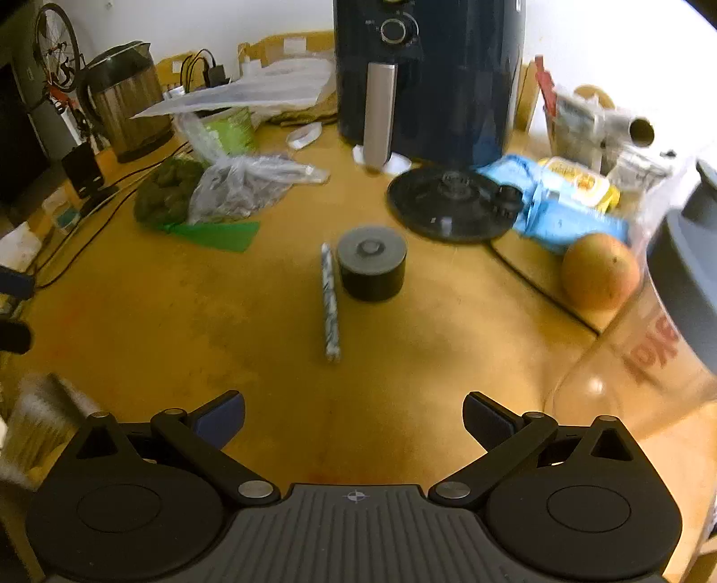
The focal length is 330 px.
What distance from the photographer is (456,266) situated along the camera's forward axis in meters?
0.28

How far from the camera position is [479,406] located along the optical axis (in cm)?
12.1

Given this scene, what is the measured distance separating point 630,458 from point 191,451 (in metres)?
0.11

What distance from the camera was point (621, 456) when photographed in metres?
0.07

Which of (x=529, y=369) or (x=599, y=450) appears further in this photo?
(x=529, y=369)

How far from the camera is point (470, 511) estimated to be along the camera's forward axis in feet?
0.18

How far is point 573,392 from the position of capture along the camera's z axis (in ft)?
0.65

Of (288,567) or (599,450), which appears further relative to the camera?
(599,450)

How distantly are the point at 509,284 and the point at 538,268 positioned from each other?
0.123 ft

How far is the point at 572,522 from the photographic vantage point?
0.139ft

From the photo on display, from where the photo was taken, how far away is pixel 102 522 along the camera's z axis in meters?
0.04

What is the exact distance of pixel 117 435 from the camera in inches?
2.77

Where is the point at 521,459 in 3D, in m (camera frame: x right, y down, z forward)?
(0.039, 0.030, 0.068)

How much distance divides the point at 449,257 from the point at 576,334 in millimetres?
128

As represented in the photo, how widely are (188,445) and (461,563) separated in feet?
0.21

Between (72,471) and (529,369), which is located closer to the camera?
(72,471)

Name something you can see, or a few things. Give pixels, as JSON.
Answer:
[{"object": "wooden table", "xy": [447, 350]}, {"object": "patterned pen", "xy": [329, 305]}, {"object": "shaker bottle", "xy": [663, 359]}, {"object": "black cylinder", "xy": [371, 269]}]

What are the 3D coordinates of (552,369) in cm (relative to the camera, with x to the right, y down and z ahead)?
(14.3, 2.9, 21.4)
